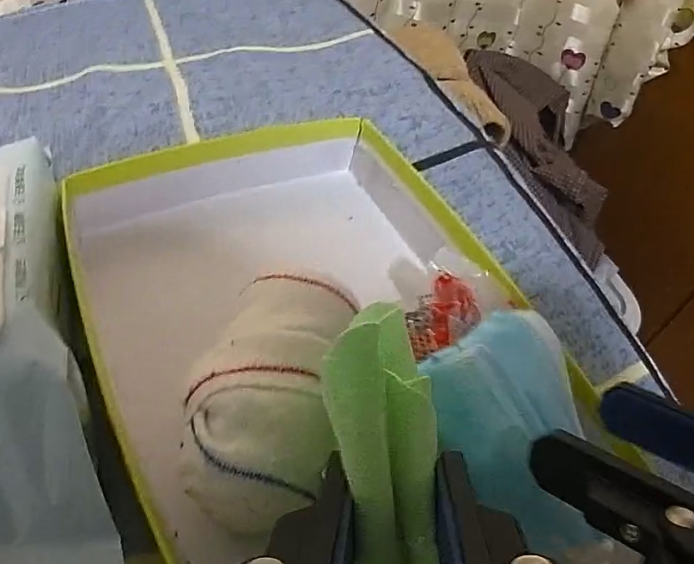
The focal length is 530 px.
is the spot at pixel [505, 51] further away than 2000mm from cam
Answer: Nope
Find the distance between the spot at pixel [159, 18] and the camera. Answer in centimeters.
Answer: 38.3cm
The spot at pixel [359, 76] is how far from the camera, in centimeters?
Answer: 34.3cm
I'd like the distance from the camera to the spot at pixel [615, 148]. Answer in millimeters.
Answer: 887mm
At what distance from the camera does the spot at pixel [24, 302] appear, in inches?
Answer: 4.9in
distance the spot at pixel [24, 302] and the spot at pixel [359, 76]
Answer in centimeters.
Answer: 27.9cm
